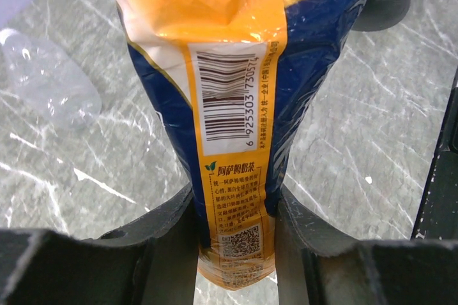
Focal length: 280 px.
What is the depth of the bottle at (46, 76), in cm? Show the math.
Physical size ~ 9.0 cm
Edge pixels: (23, 100), (67, 55)
Apparent size = sqrt((67 - 23)**2 + (100 - 55)**2) = 63 px
Depth = focal length * physical size / apparent size = 280 * 9.0 / 63 = 40.0 cm
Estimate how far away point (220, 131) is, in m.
0.08
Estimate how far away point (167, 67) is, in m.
0.07
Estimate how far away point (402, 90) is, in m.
0.43
